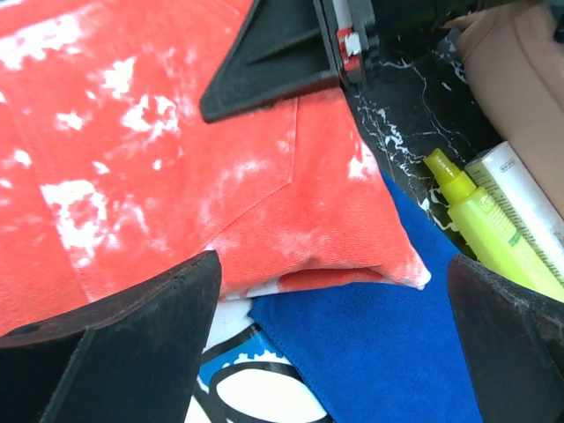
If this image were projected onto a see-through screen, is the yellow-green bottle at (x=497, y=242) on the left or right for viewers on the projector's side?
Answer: right
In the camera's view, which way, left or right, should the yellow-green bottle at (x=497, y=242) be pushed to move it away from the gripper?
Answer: right
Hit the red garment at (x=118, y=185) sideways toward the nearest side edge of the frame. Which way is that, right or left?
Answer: left
